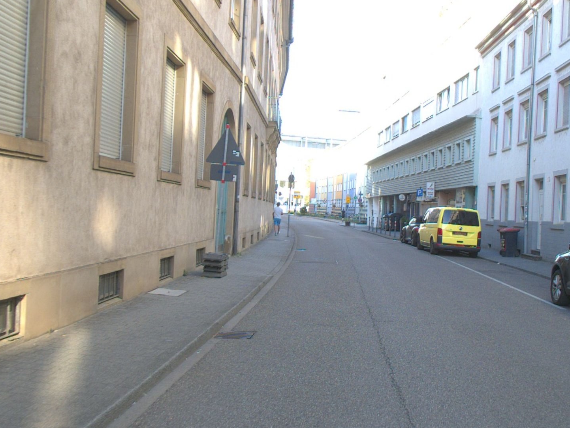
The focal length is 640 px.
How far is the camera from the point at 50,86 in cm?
681

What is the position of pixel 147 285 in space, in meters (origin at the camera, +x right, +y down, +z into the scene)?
(-2.23, 1.10, 10.56)

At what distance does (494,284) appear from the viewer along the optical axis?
14711 millimetres

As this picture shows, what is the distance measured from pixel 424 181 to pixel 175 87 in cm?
3313

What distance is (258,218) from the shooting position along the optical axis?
25662mm

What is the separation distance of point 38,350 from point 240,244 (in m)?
13.5

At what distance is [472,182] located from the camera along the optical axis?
32.6 meters

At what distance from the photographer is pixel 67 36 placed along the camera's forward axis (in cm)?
718

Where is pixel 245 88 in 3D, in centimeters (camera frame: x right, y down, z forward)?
(-118, -357, 1915)

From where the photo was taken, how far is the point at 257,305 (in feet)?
34.5

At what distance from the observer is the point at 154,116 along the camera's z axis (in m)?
10.6

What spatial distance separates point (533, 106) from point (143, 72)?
62.1 feet

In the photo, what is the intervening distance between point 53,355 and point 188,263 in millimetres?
7122

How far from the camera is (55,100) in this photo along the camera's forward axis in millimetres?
6961

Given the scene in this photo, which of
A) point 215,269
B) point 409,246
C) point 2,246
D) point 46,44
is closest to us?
point 2,246

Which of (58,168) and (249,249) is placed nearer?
(58,168)

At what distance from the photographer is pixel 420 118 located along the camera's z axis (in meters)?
46.2

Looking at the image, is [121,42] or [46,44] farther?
[121,42]

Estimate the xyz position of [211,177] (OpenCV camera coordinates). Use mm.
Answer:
(-1754, -833, 15472)

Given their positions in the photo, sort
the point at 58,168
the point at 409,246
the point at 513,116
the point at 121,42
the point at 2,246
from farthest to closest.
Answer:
the point at 409,246 → the point at 513,116 → the point at 121,42 → the point at 58,168 → the point at 2,246

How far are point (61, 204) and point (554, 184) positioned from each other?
18978 millimetres

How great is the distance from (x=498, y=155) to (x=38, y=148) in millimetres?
25874

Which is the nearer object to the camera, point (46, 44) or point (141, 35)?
point (46, 44)
